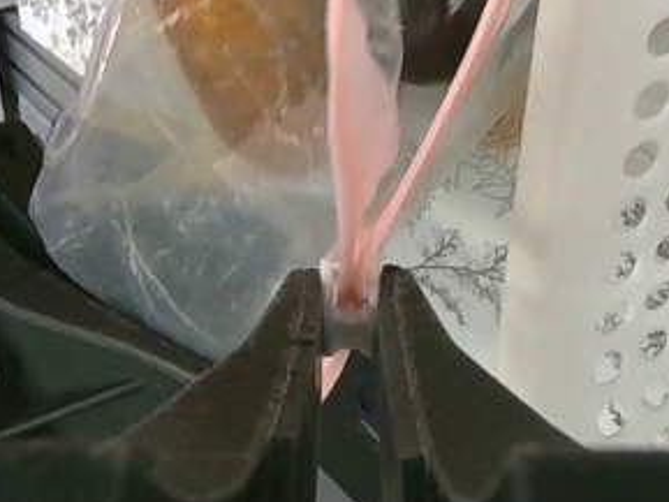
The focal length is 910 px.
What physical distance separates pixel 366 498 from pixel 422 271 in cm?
14.8

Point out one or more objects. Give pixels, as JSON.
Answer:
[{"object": "bag", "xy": [174, 119]}, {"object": "pale-pink zipper", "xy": [346, 26]}]

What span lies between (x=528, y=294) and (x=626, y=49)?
0.160 feet

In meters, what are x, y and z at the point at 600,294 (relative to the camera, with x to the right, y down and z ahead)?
(0.051, 0.008, 0.175)

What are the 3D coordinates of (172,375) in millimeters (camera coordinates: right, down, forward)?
(-31, 24, 179)

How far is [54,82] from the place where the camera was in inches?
25.21

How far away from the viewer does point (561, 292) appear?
170 mm

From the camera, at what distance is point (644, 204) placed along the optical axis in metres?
0.169

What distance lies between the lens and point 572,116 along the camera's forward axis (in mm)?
149

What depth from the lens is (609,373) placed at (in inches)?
7.35

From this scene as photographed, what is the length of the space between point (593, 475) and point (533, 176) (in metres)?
0.128

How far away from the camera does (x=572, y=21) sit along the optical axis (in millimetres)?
140

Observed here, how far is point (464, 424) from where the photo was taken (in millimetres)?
85

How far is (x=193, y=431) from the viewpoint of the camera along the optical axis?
8.4 cm
